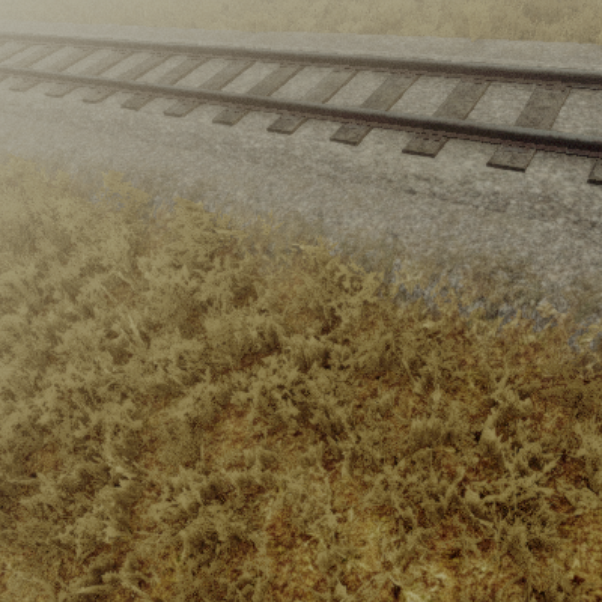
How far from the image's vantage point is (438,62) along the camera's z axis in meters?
7.13

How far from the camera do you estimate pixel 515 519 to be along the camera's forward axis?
322 cm

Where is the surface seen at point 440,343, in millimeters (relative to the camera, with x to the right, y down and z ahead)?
(1418, 444, 4763)

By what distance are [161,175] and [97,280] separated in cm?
202

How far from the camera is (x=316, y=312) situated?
17.4 feet

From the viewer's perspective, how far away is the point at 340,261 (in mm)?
5538

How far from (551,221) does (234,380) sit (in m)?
3.69

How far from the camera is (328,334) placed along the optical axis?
16.1 ft

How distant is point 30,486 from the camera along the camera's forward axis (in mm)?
4753

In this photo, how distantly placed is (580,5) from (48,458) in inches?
430

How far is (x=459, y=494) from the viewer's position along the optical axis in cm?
379

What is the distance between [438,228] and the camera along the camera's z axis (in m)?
5.25

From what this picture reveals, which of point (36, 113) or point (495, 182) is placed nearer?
point (495, 182)

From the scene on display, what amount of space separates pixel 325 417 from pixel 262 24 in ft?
31.6

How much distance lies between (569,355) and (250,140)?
5.16 meters

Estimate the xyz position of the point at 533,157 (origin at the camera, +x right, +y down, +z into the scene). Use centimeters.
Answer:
(269, -164, 549)

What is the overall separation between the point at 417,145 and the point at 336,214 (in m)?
1.41

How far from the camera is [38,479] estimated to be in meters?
4.55

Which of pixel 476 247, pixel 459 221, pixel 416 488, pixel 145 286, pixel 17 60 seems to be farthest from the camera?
pixel 17 60

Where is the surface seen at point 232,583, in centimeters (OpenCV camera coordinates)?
(-51, 212, 353)

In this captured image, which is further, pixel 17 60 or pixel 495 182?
pixel 17 60

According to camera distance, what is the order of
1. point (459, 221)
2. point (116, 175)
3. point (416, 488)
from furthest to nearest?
point (116, 175)
point (459, 221)
point (416, 488)

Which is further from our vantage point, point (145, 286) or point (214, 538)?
point (145, 286)
